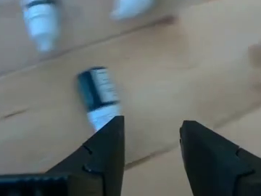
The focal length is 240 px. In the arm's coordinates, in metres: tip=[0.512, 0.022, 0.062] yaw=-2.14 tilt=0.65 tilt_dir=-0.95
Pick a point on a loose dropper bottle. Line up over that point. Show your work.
Loose dropper bottle: pixel (96, 95)
Going straight down, the gripper lands at: (132, 132)
Gap right in the picture ≈ -0.025 m
Gap up in the picture ≈ 0.018 m
Picture right, in the arm's axes = (cos(yaw), sin(yaw)) = (cos(-2.14), sin(-2.14)) = (-0.539, -0.842)
Picture up, in the arm's axes = (-sin(yaw), cos(yaw)) = (0.842, -0.539)
Move = gap right × picture right + gap up × picture up = -0.025 × (-0.539, -0.842) + 0.018 × (0.842, -0.539) = (0.029, 0.011) m
Target = tip + move = (0.512, 0.022) + (0.029, 0.011) = (0.541, 0.033) m
Distance to move = √(0.029² + 0.011²) = 0.031 m
Lined up to begin with (within 0.02 m)? 0.031 ≥ 0.02, so no
